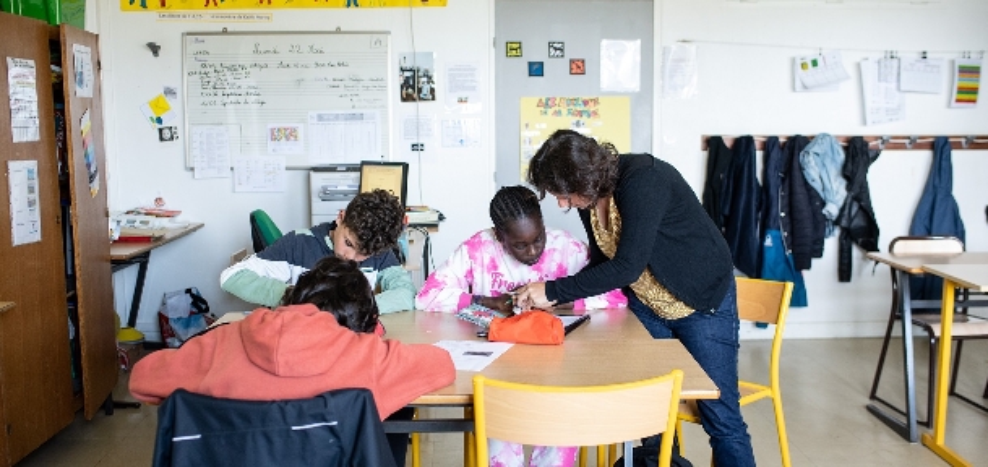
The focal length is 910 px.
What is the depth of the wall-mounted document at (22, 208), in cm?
308.0
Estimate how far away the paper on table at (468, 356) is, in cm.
223.4
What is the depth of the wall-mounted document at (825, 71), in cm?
518.4
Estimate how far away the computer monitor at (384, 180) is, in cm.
464.1
